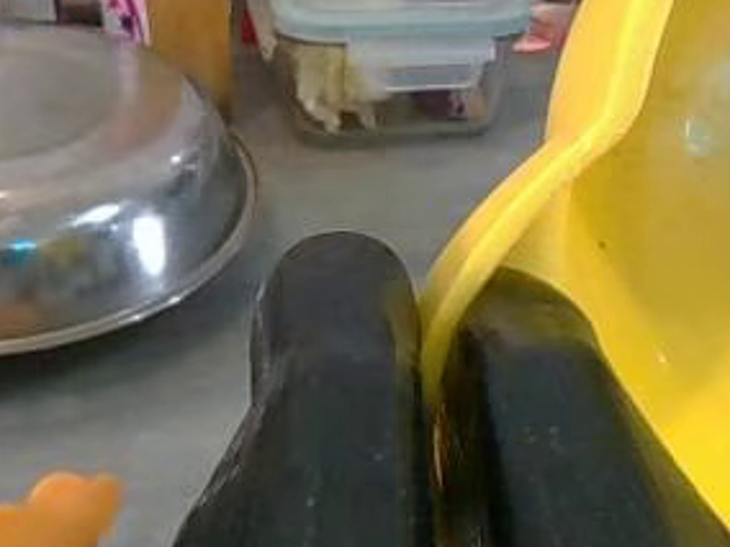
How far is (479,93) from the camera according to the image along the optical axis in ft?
1.466

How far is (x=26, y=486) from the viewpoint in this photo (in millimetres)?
273

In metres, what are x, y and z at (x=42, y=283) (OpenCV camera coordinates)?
(-0.091, 0.003, 0.295)

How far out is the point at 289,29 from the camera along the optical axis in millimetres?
411

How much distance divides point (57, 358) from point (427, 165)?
0.181 m

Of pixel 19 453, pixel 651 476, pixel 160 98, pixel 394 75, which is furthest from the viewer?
pixel 394 75

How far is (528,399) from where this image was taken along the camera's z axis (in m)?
0.072

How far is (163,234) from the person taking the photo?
1.040 ft

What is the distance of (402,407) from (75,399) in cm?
25.0

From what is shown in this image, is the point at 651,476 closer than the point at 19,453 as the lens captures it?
Yes

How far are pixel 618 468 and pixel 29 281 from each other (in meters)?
0.253

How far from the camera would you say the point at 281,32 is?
0.415 metres

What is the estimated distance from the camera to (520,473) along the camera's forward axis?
0.220 feet

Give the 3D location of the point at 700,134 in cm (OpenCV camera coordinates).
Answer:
(4.6, -1.9, 14.2)

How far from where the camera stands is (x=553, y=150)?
0.092m

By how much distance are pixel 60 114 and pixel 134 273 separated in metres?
0.066

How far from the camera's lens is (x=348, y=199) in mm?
410

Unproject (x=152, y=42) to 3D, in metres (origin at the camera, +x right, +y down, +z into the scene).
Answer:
(-0.084, -0.092, 0.410)

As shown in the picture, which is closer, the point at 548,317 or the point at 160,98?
the point at 548,317

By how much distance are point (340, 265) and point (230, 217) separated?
25.8 cm

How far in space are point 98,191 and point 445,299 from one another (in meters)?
0.236

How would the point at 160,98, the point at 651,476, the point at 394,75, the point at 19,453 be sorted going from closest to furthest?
1. the point at 651,476
2. the point at 19,453
3. the point at 160,98
4. the point at 394,75
